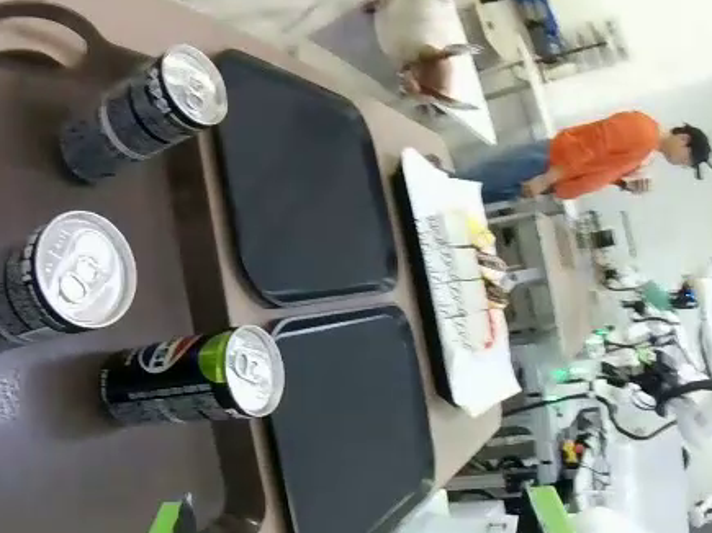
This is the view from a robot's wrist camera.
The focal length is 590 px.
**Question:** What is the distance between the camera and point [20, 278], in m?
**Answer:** Roughly 0.222 m.

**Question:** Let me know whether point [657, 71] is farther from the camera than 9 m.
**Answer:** No

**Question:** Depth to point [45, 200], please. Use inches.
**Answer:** Somewhere near 13.8 in.

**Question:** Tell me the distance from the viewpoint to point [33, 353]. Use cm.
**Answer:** Roughly 32.2 cm from the viewpoint.

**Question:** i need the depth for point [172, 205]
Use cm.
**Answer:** About 45.7 cm from the camera.

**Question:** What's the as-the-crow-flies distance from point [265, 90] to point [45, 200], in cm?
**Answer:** approx 32.7 cm

